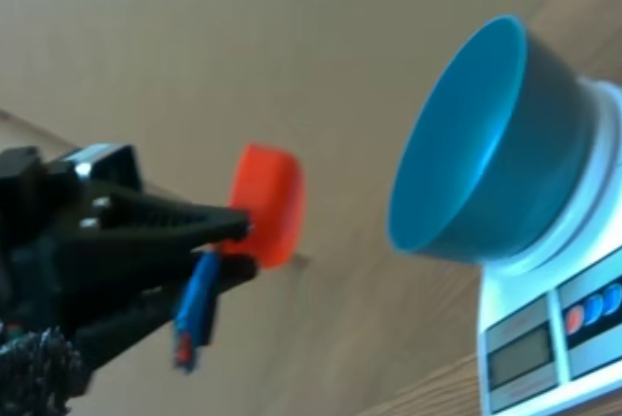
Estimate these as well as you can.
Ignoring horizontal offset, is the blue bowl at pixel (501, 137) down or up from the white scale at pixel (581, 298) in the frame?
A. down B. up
B. up

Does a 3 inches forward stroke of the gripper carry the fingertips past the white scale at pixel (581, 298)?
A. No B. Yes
A. No

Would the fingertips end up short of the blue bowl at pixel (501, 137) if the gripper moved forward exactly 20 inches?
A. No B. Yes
A. No

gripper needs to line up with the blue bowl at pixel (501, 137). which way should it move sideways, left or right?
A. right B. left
A. right

